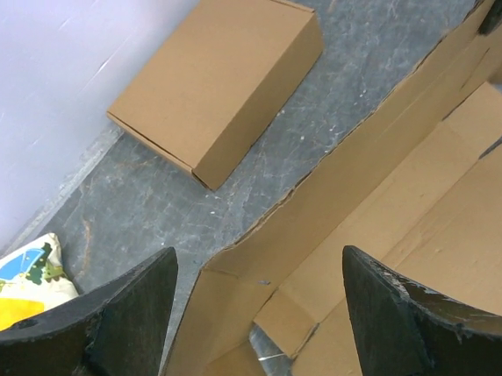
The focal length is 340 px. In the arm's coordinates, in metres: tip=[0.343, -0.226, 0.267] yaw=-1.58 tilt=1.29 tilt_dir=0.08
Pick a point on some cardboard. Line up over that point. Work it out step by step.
Cardboard: at (200, 102)
Going straight down, the gripper lands at: (329, 312)
Error right in the image ≈ -0.129 m
Error up in the image ≈ 0.256 m
Image right, in the arm's axes = (cos(yaw), sin(yaw)) = (cos(-1.58), sin(-1.58)) = (-0.009, -1.000)
Image up, in the arm's axes = (-sin(yaw), cos(yaw)) = (1.000, -0.009)
Move = error right * image right + error up * image up = -0.129 * (-0.009, -1.000) + 0.256 * (1.000, -0.009) = (0.257, 0.127) m
Target = tip + move = (0.343, -0.226) + (0.257, 0.127) = (0.600, -0.099) m
Length of the move = sqrt(0.257^2 + 0.127^2) = 0.287 m
Already lined up (within 0.02 m)? 0.287 >= 0.02, so no
